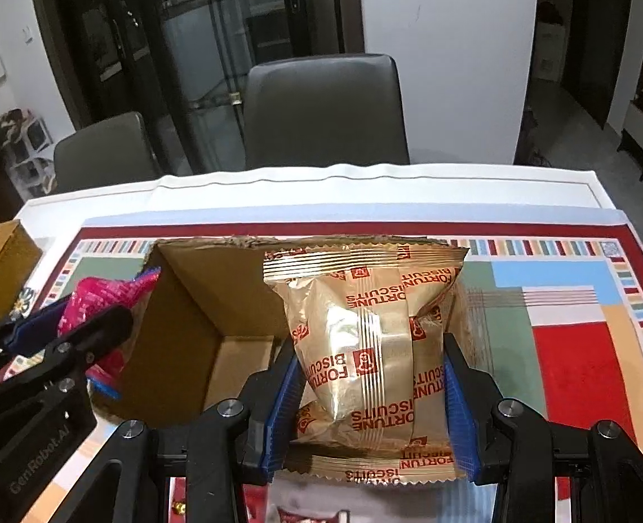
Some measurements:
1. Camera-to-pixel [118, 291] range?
Roughly 15.3 centimetres.
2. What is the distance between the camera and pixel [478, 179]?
48.8 centimetres or so.
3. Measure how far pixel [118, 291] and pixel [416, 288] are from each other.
It comes to 14.1 centimetres.
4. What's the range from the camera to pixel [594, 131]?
Close to 182.1 centimetres.
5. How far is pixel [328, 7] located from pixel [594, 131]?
About 213.6 centimetres apart.
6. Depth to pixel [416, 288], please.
Looks like 9.9 centimetres.
